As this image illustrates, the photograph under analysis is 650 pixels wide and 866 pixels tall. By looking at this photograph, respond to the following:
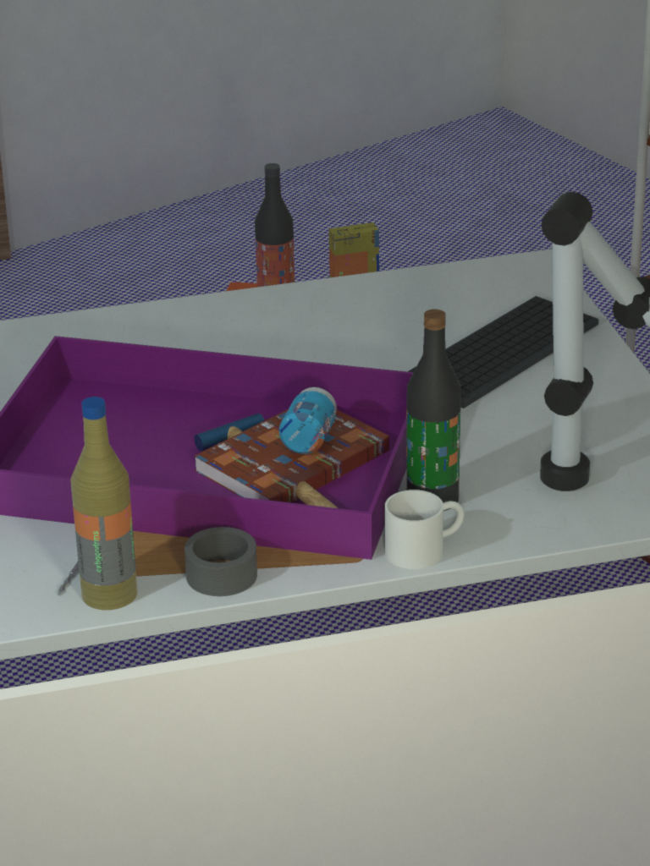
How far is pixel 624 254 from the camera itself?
17.689 feet

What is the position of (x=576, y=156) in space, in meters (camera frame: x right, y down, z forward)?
(0.700, -0.769, 5.919)

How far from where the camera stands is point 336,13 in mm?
5746

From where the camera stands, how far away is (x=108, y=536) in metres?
2.799

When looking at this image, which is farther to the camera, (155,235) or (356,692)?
(155,235)

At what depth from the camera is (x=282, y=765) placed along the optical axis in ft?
8.688

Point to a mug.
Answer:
(417, 528)

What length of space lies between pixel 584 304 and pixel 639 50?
2.254m

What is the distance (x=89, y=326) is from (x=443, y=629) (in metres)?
1.170

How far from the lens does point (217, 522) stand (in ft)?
9.774

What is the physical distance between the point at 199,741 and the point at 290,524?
447mm

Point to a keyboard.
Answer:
[504,348]

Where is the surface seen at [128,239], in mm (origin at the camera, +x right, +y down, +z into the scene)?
(-510, -501, 5516)

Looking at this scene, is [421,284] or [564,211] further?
[421,284]

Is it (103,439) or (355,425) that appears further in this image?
(355,425)

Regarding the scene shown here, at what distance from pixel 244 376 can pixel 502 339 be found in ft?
1.444

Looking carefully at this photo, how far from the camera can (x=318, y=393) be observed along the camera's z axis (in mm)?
3156

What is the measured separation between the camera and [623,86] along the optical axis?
5.757m

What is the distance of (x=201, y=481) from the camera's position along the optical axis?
3126 mm
